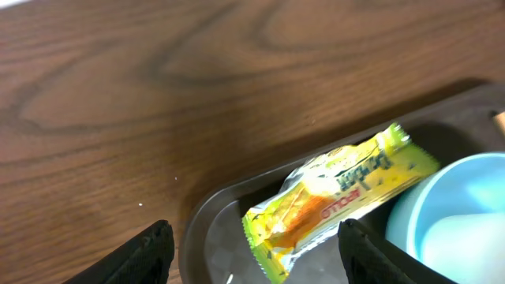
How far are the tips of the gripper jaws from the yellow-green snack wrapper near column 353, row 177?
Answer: 113 mm
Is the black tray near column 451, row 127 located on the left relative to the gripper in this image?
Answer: nope
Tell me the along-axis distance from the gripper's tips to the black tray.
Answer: 119 mm
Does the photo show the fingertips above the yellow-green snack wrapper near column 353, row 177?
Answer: nope
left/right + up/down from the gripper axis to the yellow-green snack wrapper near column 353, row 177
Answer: right 71 mm / down 31 mm
